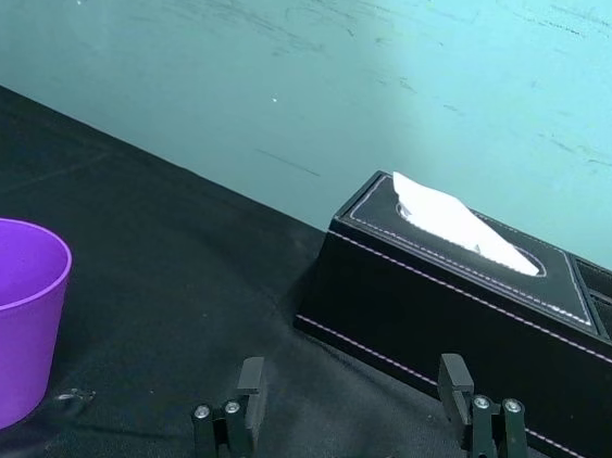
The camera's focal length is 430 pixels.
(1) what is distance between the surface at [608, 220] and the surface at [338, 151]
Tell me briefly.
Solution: 39.8 centimeters
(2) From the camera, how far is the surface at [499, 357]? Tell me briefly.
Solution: The depth is 25.8 centimeters.
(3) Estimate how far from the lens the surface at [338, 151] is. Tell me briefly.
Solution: 68.1 centimeters, roughly.
